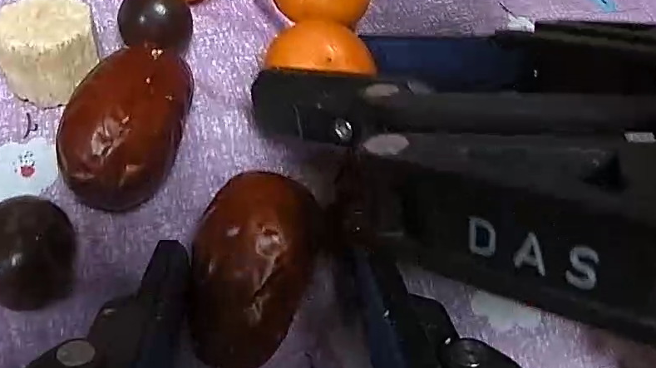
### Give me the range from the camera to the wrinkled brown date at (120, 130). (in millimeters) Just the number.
120

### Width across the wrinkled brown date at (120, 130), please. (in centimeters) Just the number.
3.1

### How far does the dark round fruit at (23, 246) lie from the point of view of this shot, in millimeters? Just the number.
103

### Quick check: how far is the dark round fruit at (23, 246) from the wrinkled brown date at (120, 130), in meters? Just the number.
0.036

